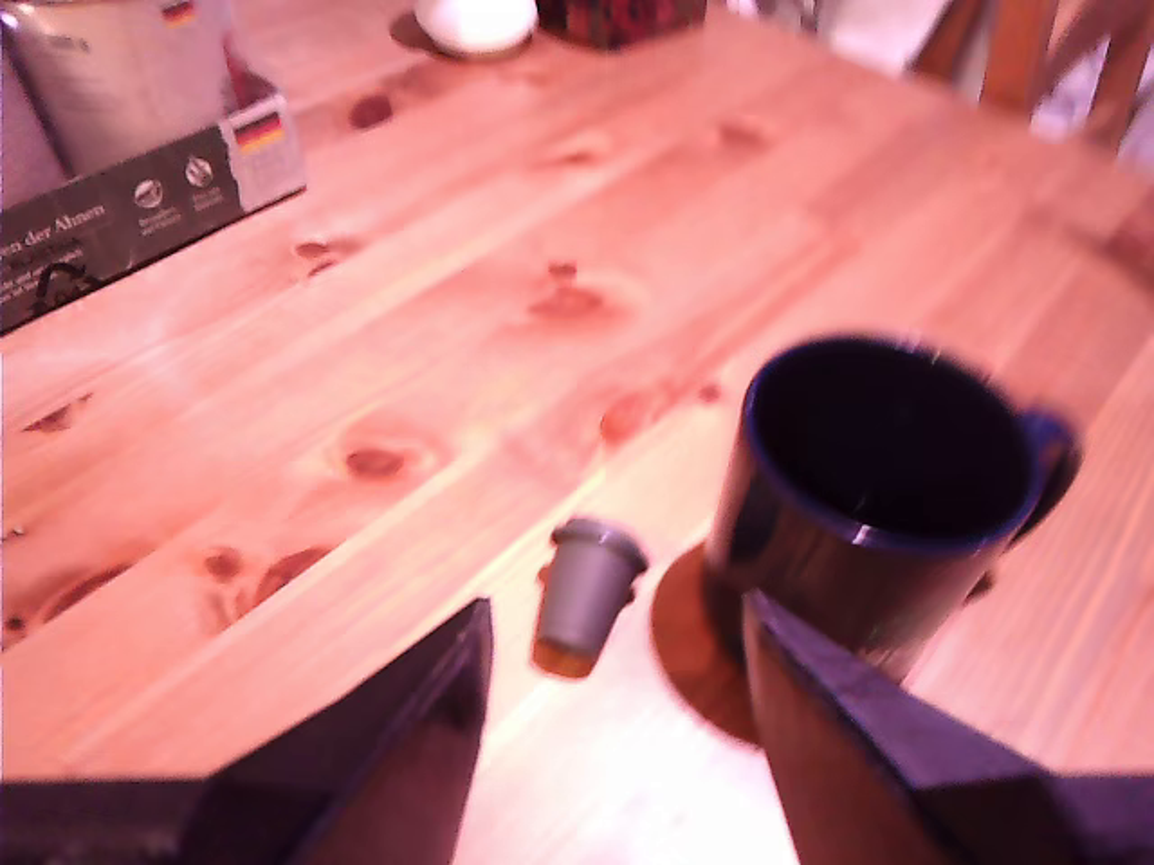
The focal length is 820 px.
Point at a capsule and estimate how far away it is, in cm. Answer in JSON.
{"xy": [586, 591], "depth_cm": 27.2}
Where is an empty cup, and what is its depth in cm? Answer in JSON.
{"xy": [875, 476], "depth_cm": 28.8}
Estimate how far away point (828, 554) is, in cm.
21.5
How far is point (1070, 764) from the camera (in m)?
0.264
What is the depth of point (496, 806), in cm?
24.9
